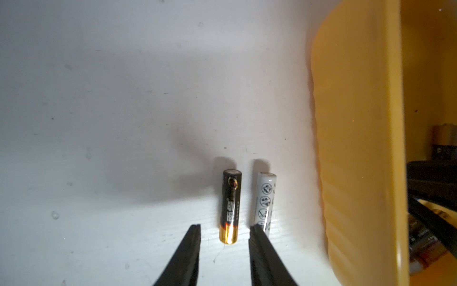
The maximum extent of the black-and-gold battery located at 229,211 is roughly 5.2 cm.
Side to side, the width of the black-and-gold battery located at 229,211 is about 1.3 cm.
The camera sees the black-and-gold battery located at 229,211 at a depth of 11.4 cm.
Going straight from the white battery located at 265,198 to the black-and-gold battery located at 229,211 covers 2.7 cm.
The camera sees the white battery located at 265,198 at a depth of 11.7 cm.
